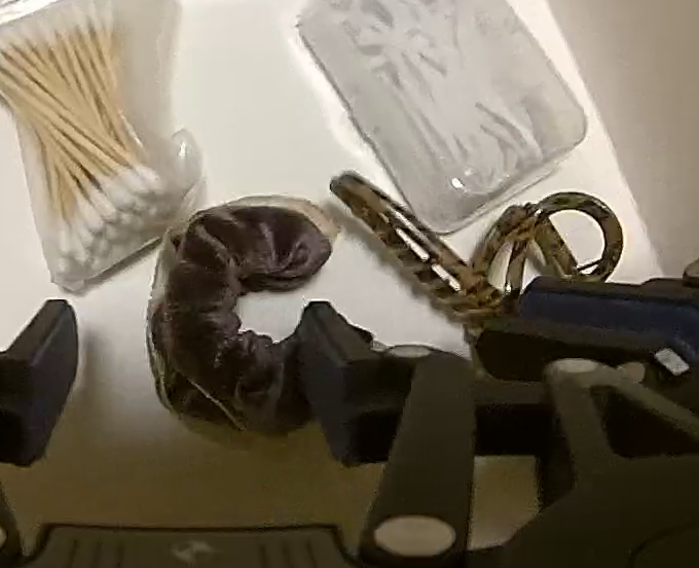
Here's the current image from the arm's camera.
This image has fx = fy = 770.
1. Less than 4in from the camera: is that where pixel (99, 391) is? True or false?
false
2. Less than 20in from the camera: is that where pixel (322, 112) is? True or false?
true
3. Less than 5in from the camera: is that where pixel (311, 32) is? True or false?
false
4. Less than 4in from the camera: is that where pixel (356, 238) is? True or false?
false
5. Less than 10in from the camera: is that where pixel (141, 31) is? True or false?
true
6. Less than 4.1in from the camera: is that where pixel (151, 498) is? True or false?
false
